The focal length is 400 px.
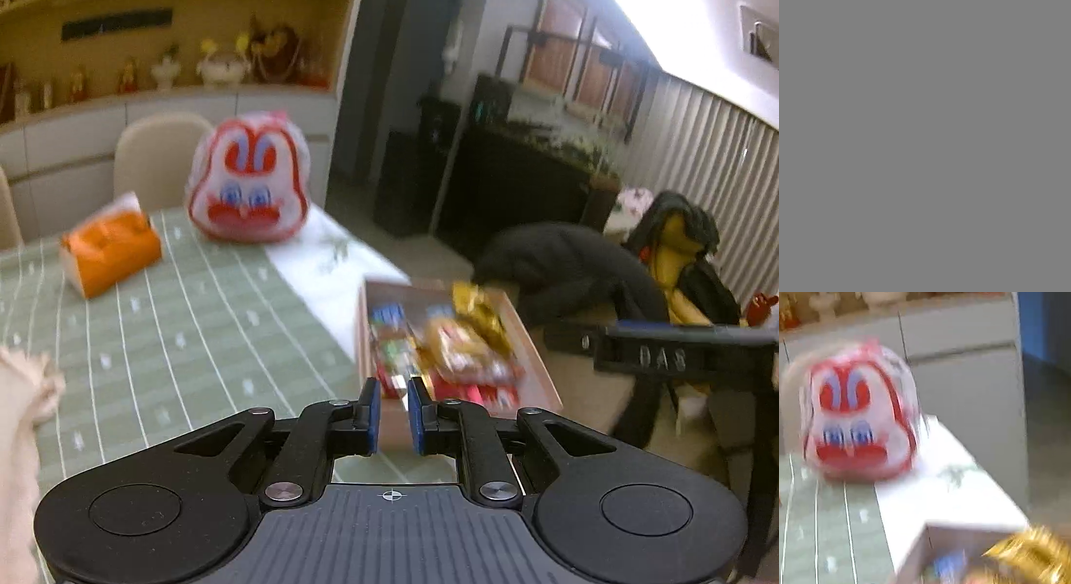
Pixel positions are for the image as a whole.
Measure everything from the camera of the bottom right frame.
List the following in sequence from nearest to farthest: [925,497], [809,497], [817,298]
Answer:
[925,497], [809,497], [817,298]

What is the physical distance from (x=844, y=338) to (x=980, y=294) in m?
0.523

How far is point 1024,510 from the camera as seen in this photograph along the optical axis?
5.799 ft

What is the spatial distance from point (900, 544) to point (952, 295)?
1.236m

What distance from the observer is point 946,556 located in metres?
0.398

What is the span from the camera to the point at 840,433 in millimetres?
622

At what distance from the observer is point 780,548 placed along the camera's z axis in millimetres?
527

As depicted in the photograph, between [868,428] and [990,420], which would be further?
[990,420]

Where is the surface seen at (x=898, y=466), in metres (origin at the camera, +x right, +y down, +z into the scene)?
(-0.042, 0.044, 0.628)

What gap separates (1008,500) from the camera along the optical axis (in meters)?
0.522

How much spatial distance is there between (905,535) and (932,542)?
105mm

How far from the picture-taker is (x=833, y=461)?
2.114 feet

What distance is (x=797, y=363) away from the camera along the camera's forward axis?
1295 millimetres

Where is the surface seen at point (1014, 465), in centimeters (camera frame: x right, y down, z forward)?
(38.0, 11.3, 166.3)

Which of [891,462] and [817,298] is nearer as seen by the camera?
[891,462]

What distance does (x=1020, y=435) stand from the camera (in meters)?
1.613

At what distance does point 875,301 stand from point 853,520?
114.6 cm

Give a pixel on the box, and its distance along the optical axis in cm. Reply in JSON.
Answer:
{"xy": [915, 560], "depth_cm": 38.0}
